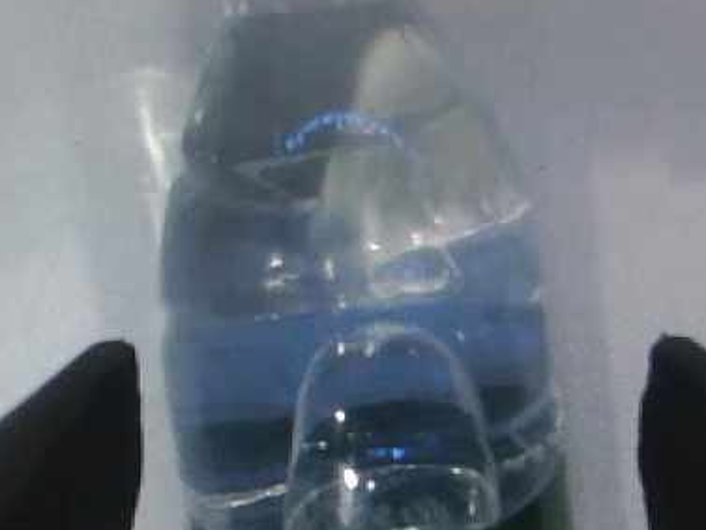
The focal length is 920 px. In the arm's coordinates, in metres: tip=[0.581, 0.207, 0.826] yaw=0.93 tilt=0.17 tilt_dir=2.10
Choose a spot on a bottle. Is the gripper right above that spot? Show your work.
Bottle: at (367, 416)
Spot straight below the gripper: (392, 402)
Error right in the image ≈ -0.003 m
Error up in the image ≈ -0.002 m
Image right, in the arm's axes = (cos(yaw), sin(yaw)) = (cos(0.93), sin(0.93)) = (0.598, 0.802)
Image up, in the arm's axes = (-sin(yaw), cos(yaw)) = (-0.802, 0.598)
Move = error right * image right + error up * image up = -0.003 * (0.598, 0.802) + (-0.002) * (-0.802, 0.598) = (0.000, -0.004) m
Goal = tip + move = (0.581, 0.207) + (0.000, -0.004) = (0.581, 0.203) m
Length of the move = sqrt(0.000^2 + (-0.004)^2) = 0.004 m
Lined up (within 0.02 m)? 0.004 < 0.02, so yes
